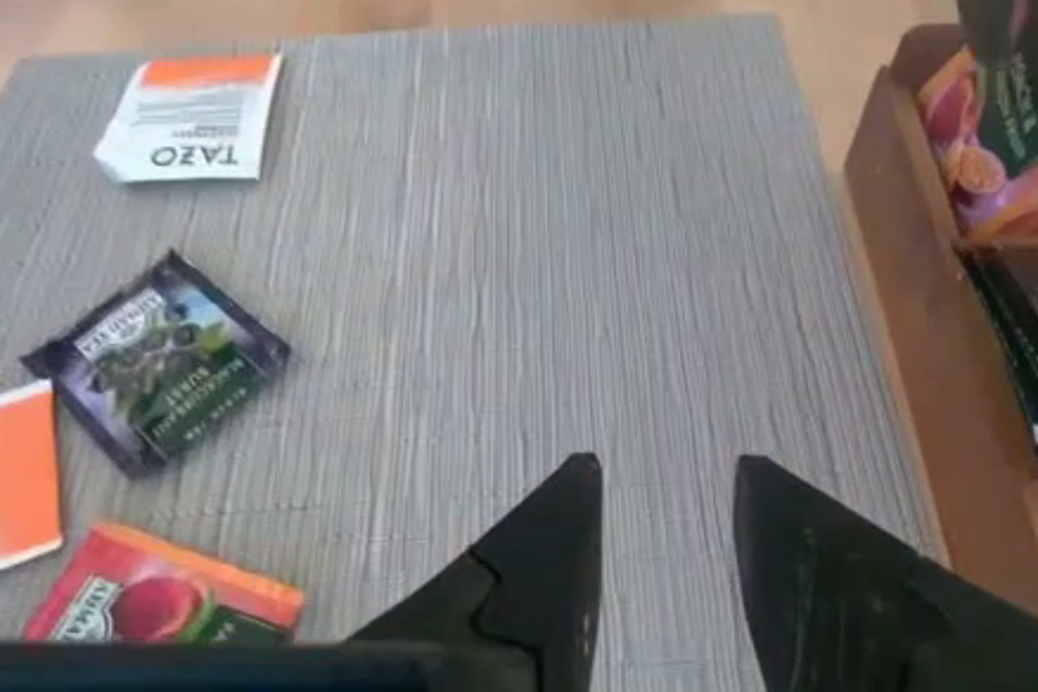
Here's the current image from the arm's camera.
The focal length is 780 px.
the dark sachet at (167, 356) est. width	2.4 in.
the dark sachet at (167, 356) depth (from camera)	10.4 in.
